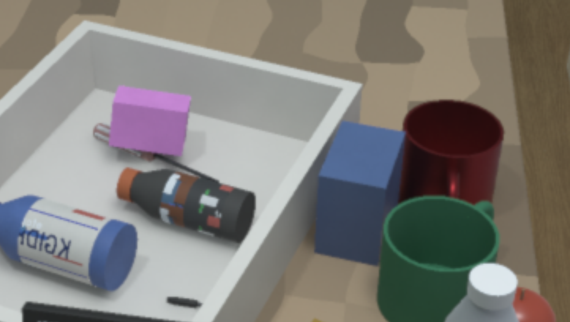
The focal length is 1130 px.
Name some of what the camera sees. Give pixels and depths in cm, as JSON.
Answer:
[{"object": "box", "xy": [357, 191], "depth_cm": 94.0}, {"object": "mug", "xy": [438, 245], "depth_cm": 96.9}]

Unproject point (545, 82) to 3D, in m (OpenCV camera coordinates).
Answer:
(0.526, -0.158, 2.349)

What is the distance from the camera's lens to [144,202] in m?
0.998

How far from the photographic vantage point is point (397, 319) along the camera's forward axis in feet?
3.015

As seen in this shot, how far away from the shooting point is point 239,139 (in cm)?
112.0

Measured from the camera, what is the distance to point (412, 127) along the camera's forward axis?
41.04 inches

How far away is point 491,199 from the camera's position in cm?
103.6

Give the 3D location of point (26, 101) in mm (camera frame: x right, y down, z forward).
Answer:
(-244, -56, 1058)

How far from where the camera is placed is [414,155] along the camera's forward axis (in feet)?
3.269

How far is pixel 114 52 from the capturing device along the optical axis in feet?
3.765

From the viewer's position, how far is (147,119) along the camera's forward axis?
1054 millimetres
